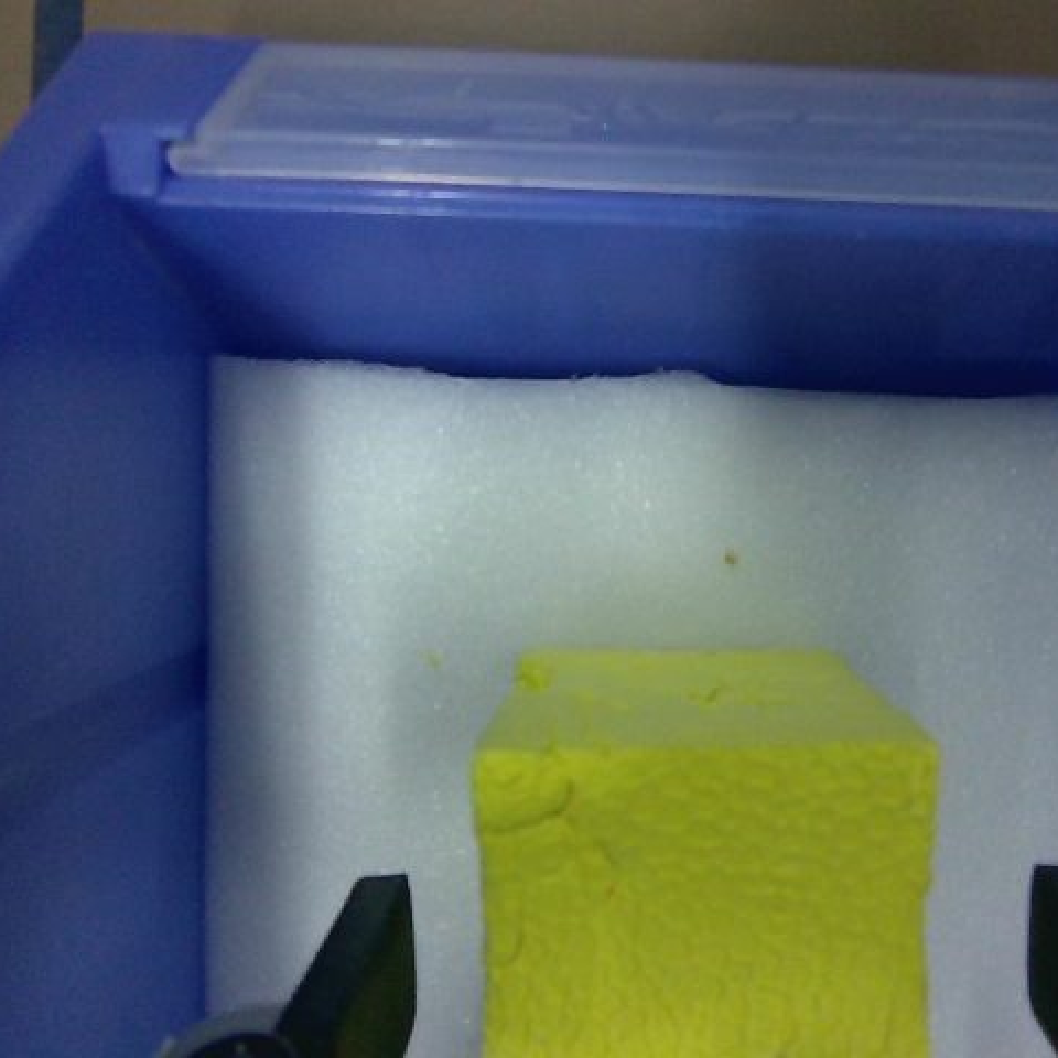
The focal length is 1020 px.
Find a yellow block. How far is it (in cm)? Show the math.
Position in the image: (706, 849)
Endpoints: (481, 854), (931, 854)
Span in pixels = 931 - 481 = 450 px
Actual span: about 5.6 cm
Depth = focal length * actual span / span in pixels = 1020 * 5.6 / 450 = 12.7 cm
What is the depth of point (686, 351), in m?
0.182
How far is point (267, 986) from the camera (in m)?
0.188
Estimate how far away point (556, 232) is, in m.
0.151
